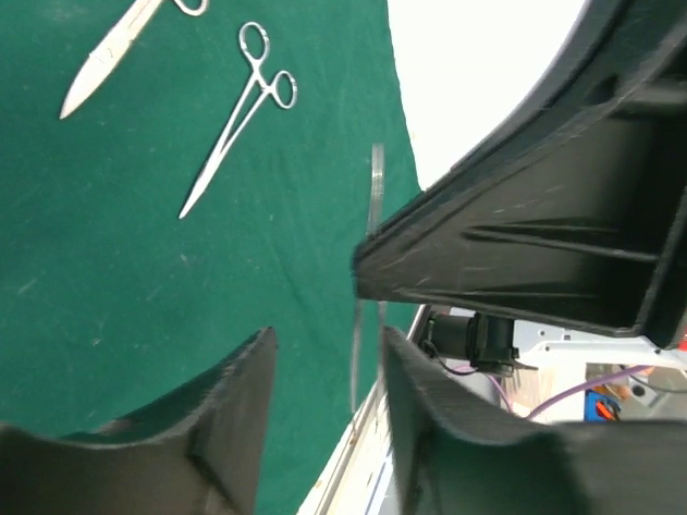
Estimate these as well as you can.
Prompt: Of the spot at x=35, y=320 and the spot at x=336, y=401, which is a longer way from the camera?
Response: From the camera's viewpoint, the farther of the spot at x=35, y=320 and the spot at x=336, y=401 is the spot at x=336, y=401.

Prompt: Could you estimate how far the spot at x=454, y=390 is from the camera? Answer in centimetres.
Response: From the viewpoint of this photo, the spot at x=454, y=390 is 8.7 cm away.

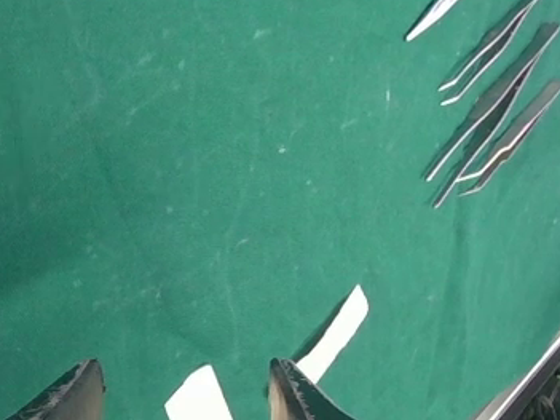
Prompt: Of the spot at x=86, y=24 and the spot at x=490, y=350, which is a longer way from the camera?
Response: From the camera's viewpoint, the farther of the spot at x=86, y=24 and the spot at x=490, y=350 is the spot at x=490, y=350.

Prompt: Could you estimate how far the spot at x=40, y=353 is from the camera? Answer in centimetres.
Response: From the viewpoint of this photo, the spot at x=40, y=353 is 17.6 cm away.

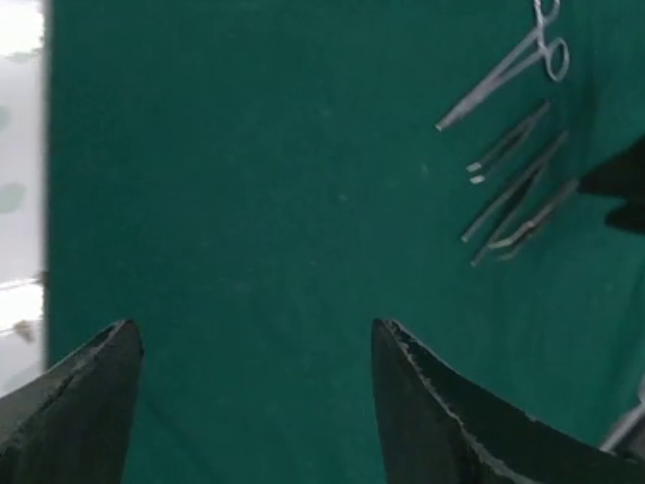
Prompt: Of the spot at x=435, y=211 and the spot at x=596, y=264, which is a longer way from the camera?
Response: From the camera's viewpoint, the farther of the spot at x=435, y=211 and the spot at x=596, y=264 is the spot at x=596, y=264.

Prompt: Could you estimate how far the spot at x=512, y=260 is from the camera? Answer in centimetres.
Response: From the viewpoint of this photo, the spot at x=512, y=260 is 46.2 cm away.

